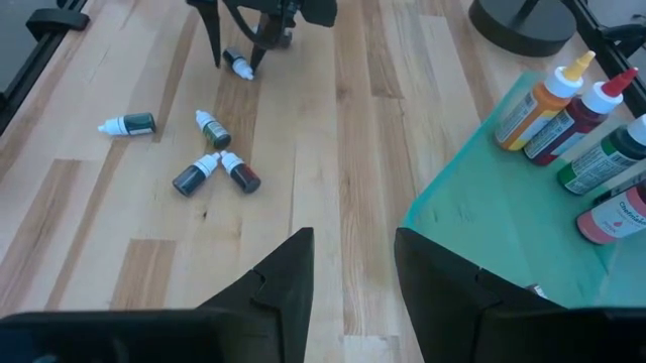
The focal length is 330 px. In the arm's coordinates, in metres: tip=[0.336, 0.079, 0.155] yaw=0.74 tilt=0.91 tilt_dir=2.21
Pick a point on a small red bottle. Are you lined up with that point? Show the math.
Small red bottle: pixel (590, 106)
Spot straight below the gripper: (307, 320)
Offset right in the picture: about 0.246 m
Offset up in the picture: about 0.173 m
Picture right, in the arm's axes = (cos(yaw), sin(yaw)) = (cos(0.74), sin(0.74)) = (0.738, 0.674)
Picture up, in the arm's axes = (-sin(yaw), cos(yaw)) = (-0.674, 0.738)
Move = offset right * picture right + offset up * picture up = 0.246 * (0.738, 0.674) + 0.173 * (-0.674, 0.738) = (0.065, 0.293) m
Goal = tip + move = (0.336, 0.079) + (0.065, 0.293) = (0.401, 0.372) m
Distance to move = sqrt(0.065^2 + 0.293^2) = 0.300 m
Lined up (within 0.02 m)? 0.300 >= 0.02, so no
